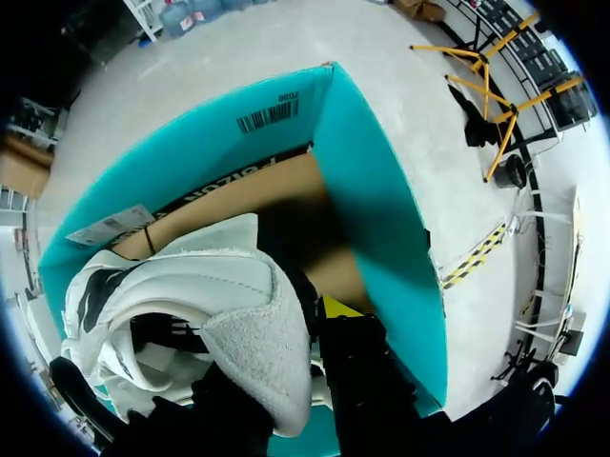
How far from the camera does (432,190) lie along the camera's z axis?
3.449 feet

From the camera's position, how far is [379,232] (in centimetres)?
13.9

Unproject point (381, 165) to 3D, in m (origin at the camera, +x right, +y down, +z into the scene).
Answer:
(0.040, -0.032, 0.100)

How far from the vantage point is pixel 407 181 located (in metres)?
0.086

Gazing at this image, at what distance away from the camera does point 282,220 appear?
0.230 m

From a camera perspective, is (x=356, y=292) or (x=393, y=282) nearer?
(x=393, y=282)

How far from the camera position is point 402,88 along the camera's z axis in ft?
3.415

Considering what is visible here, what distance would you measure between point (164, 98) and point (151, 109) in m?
0.074

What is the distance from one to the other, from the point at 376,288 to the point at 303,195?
131mm

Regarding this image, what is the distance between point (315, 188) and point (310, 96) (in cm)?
12.8

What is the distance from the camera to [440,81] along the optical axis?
106.4cm

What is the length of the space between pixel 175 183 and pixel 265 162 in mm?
97

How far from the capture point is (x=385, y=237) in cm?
13.4

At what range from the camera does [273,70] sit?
92.0 cm

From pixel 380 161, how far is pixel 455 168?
1.412m

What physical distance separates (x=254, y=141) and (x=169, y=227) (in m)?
0.171

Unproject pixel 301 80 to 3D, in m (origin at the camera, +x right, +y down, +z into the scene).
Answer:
(-0.003, -0.081, 0.092)

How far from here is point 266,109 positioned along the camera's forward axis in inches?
4.35

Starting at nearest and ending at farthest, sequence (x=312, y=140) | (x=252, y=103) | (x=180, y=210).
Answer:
(x=252, y=103) → (x=312, y=140) → (x=180, y=210)

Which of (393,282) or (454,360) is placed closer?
(393,282)

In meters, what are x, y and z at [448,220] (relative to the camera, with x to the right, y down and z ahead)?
(0.905, -0.027, 1.059)

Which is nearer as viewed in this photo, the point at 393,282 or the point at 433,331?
the point at 433,331

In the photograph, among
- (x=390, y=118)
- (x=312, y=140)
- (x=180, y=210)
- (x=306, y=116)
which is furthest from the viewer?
(x=390, y=118)
